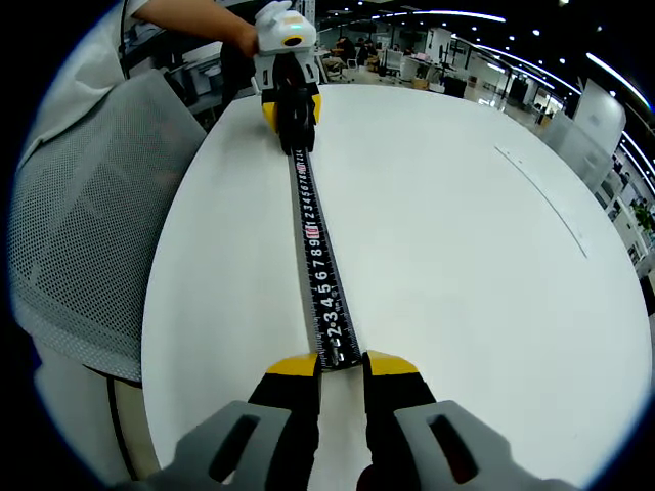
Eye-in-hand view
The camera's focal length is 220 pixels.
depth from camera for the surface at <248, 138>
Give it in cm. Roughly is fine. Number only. 30
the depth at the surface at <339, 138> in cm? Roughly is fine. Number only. 29
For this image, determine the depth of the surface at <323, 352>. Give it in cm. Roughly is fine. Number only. 11
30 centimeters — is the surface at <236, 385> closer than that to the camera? yes
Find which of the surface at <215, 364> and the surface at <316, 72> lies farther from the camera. surface at <316, 72>
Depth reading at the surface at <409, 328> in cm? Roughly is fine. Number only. 14
